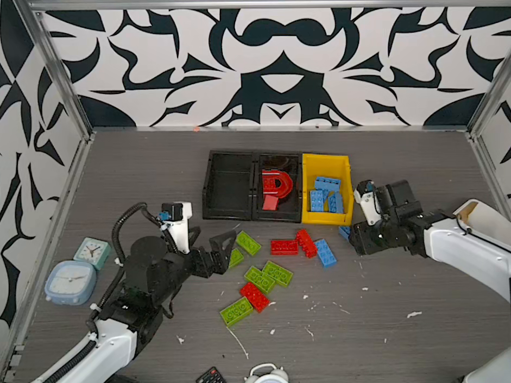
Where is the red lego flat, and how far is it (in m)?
(279, 247), 0.979 m
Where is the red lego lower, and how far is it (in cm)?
(259, 301), 88.8 cm
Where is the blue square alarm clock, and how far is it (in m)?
(67, 282), 0.898 m
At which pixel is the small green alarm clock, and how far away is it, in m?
(95, 251), 0.957 m
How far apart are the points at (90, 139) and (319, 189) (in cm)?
71.1
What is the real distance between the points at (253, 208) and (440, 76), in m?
0.65
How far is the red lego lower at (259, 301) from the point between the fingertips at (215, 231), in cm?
19.1
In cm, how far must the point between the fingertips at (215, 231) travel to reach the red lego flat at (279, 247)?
20.7
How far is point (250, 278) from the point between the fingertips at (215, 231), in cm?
16.2
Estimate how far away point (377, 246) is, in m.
0.85
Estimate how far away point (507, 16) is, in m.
1.01
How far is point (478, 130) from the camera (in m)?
1.27
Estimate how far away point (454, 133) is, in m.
1.27
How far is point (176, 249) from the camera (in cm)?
74.7
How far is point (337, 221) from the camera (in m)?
1.01
